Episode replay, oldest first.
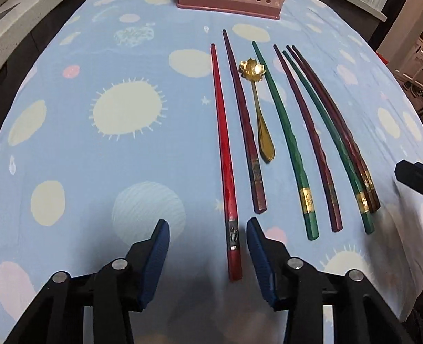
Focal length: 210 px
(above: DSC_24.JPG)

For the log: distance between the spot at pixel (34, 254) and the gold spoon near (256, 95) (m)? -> 0.233 metres
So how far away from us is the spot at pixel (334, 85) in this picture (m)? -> 0.227 metres
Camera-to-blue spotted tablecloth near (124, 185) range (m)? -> 0.138 metres
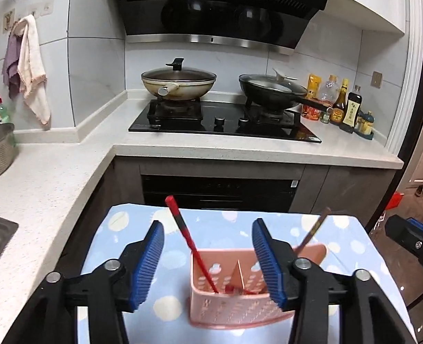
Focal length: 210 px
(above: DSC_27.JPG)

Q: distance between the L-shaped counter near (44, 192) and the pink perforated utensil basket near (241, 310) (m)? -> 0.484 metres
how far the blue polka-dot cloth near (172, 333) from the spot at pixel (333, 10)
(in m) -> 1.437 metres
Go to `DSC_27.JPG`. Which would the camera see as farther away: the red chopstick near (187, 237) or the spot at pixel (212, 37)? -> the spot at pixel (212, 37)
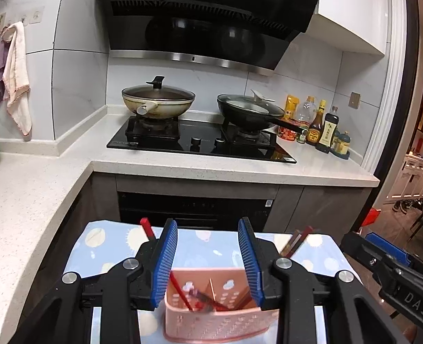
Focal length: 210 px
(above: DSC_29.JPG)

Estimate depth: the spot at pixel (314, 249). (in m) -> 0.492 metres
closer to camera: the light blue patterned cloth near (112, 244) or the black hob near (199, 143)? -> the light blue patterned cloth
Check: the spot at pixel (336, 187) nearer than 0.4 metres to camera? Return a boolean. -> false
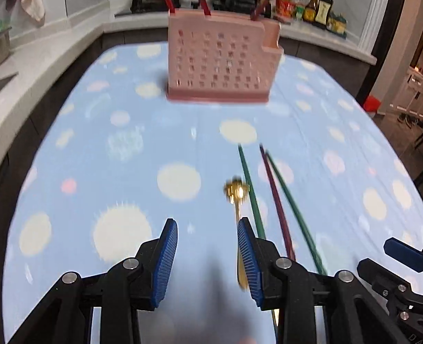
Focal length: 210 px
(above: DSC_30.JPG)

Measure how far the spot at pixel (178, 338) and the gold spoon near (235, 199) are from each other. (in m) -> 0.154 metres
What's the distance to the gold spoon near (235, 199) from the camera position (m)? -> 0.230 metres
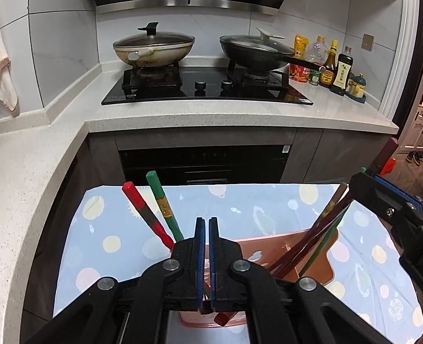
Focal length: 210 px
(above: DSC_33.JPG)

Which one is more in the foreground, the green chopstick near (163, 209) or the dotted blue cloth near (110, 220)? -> the green chopstick
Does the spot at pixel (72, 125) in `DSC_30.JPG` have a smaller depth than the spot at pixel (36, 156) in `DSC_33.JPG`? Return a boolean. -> true
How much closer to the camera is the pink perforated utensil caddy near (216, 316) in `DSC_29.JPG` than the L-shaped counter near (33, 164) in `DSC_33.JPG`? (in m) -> 0.160 metres
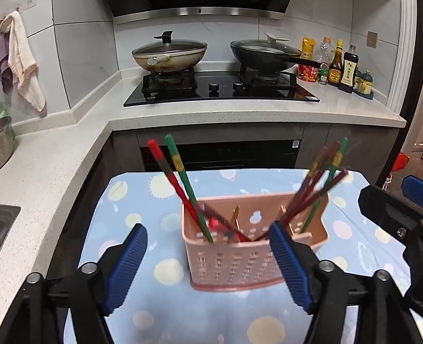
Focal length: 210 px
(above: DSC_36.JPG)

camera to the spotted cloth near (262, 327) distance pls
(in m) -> 0.237 metres
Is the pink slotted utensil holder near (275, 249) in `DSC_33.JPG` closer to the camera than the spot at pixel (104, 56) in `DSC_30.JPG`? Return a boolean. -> true
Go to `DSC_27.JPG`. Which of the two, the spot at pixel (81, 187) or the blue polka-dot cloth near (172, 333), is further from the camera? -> the spot at pixel (81, 187)
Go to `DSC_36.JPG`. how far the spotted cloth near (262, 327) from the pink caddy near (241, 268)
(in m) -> 0.110 metres
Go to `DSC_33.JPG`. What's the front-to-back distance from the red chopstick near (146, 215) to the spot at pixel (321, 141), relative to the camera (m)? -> 0.580 metres
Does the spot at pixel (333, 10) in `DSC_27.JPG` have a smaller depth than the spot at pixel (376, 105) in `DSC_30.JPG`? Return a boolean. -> true
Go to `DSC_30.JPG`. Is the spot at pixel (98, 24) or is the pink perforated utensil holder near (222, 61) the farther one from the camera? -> the spot at pixel (98, 24)
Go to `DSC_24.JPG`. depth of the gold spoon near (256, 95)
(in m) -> 0.191 metres
